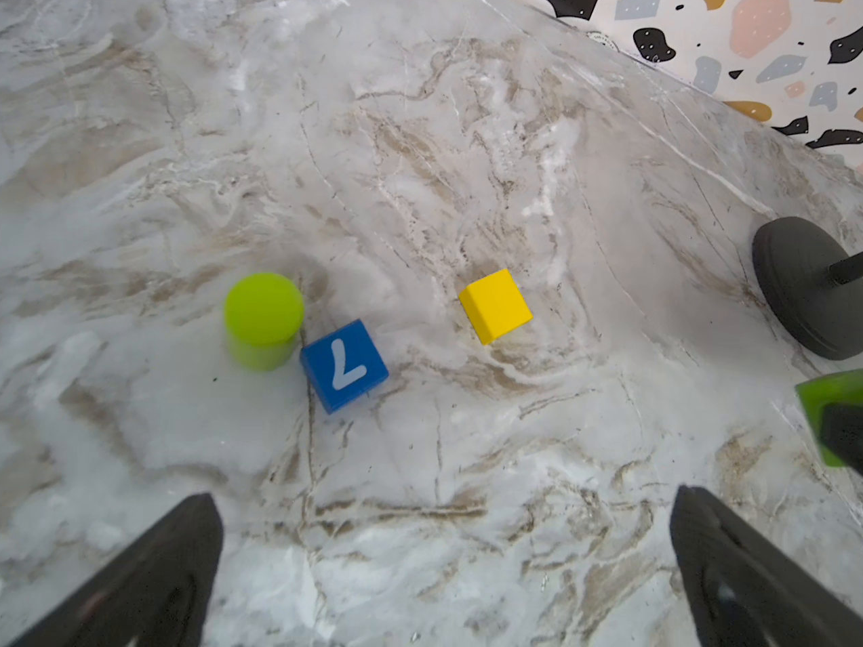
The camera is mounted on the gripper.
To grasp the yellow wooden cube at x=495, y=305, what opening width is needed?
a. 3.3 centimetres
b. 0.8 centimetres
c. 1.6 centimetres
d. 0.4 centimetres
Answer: a
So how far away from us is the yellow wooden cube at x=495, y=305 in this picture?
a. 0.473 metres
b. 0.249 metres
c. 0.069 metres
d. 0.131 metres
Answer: b
